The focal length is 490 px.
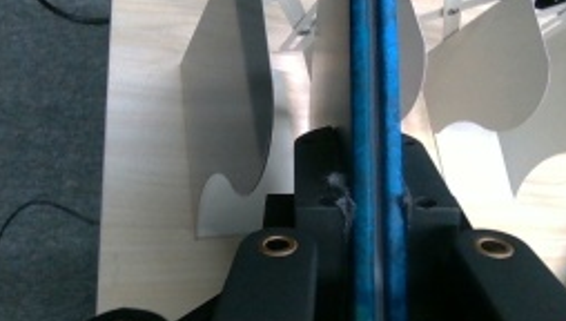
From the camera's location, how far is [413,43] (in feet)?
0.95

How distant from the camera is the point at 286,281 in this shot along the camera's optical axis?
66 mm

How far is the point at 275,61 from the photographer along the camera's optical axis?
0.41 metres

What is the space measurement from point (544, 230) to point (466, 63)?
0.21 m

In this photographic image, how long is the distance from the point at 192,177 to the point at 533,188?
0.36m

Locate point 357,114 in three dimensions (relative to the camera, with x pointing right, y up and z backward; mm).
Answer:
(13, 8, -82)

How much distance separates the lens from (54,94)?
96.0 cm

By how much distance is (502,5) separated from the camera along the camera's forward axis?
355 mm

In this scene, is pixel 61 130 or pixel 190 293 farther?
pixel 61 130

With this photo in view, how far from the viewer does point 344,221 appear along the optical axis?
7.9cm

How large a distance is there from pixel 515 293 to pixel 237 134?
0.657ft

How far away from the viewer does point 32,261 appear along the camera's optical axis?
0.87 meters

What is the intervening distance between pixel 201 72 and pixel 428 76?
22.4cm

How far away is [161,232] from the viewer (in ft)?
1.11

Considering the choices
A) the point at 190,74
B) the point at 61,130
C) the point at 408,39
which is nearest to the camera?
the point at 408,39

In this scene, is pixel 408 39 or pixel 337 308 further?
pixel 408 39

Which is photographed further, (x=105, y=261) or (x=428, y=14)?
(x=428, y=14)

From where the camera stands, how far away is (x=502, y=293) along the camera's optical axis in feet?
0.20

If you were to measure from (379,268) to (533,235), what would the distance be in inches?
18.41

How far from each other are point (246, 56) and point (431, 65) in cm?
25.2

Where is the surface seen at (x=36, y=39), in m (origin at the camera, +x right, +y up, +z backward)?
(-0.487, 0.242, -0.976)

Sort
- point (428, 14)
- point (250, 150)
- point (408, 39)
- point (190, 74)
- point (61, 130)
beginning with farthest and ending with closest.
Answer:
point (61, 130)
point (428, 14)
point (190, 74)
point (408, 39)
point (250, 150)

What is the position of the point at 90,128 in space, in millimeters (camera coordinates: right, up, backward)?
(-375, 64, -968)
